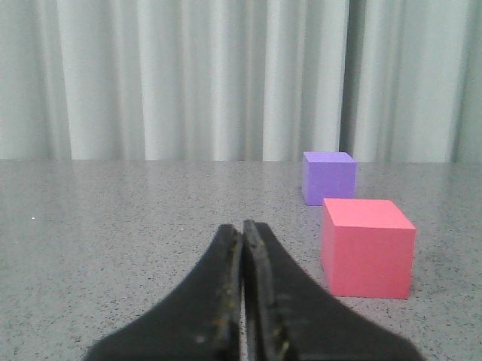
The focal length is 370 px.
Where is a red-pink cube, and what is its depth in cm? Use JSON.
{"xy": [367, 233], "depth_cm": 28.0}
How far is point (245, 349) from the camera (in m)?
0.240
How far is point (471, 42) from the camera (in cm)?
68.2
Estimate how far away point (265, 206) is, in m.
0.485
